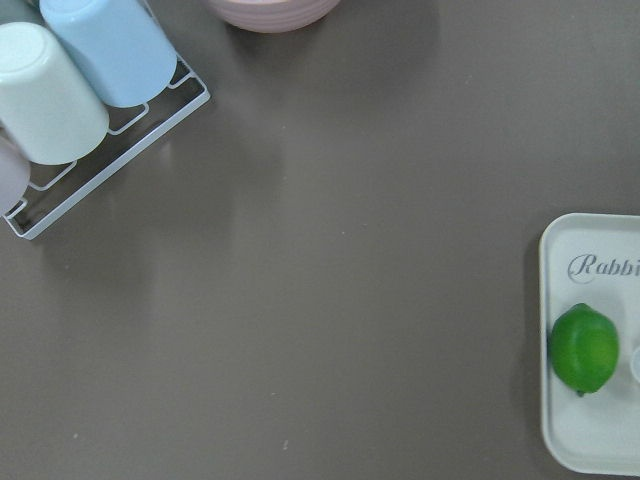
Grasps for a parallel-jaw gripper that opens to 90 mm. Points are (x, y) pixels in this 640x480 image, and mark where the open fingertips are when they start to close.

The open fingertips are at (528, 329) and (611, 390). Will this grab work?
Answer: Yes

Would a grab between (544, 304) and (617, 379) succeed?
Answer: Yes

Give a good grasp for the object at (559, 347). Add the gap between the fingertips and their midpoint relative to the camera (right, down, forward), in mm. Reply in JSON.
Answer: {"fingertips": [[546, 391], [605, 308]], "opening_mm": 89, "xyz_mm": [216, 90, 391]}

